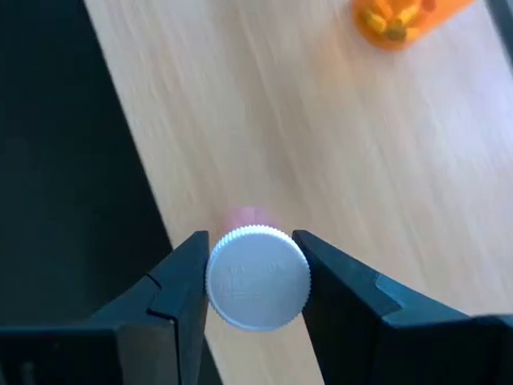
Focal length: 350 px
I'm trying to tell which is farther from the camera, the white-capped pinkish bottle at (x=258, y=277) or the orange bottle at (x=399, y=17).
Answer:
orange bottle
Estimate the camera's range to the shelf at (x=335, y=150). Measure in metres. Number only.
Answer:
0.169
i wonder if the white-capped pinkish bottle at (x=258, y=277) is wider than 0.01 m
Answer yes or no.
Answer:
Yes.
